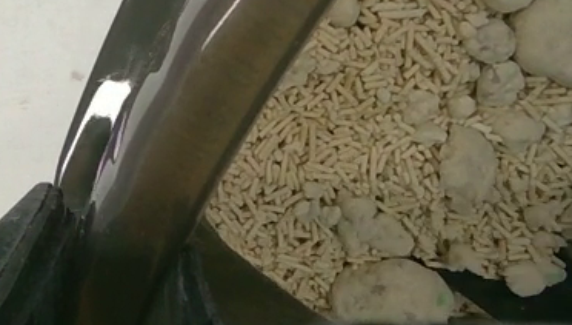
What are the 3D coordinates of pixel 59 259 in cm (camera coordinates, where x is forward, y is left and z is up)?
(11.1, 3.9, -1.7)

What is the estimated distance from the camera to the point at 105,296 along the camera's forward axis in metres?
0.103

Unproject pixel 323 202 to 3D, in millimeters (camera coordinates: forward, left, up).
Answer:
(198, -10, -11)

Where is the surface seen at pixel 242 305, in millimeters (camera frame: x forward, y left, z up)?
(84, 6, -17)

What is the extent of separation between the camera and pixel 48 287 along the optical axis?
104mm

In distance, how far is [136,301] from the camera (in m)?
0.104

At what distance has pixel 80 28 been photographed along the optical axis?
32.9 cm

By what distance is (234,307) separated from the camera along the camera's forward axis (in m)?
0.082

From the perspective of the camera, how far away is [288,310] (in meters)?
0.084

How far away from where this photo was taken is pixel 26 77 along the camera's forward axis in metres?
0.347

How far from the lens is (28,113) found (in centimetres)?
35.1

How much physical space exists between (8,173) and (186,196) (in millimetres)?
300

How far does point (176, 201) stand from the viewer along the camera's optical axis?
0.104 metres
